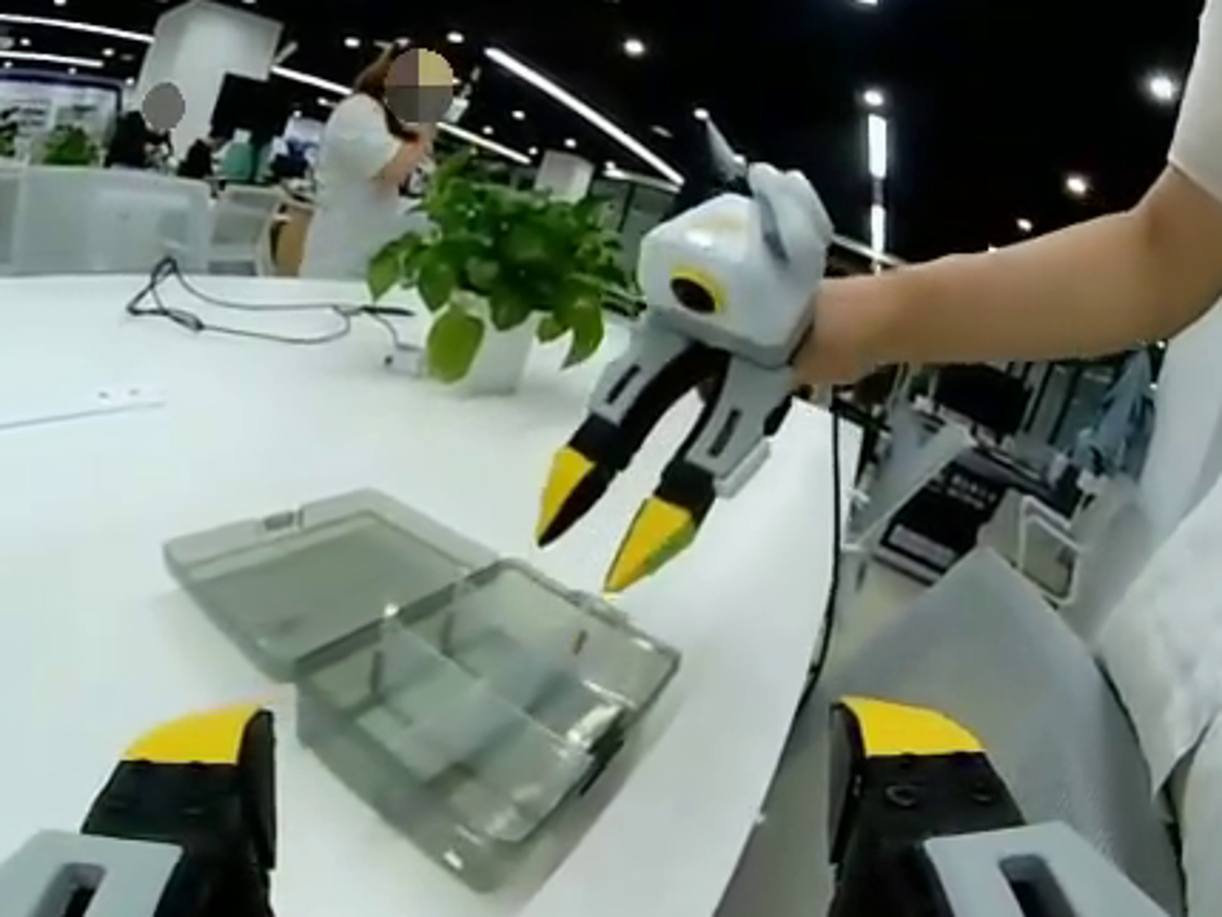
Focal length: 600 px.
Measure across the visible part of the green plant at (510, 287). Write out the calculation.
Physical size ≈ 29.3 cm
Endpoints: (398, 237), (603, 330)
Size in the image = sqrt((603 - 398)^2 + (330 - 237)^2) = 225 px
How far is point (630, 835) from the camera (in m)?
0.228
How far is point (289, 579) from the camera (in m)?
0.290
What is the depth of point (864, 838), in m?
0.064
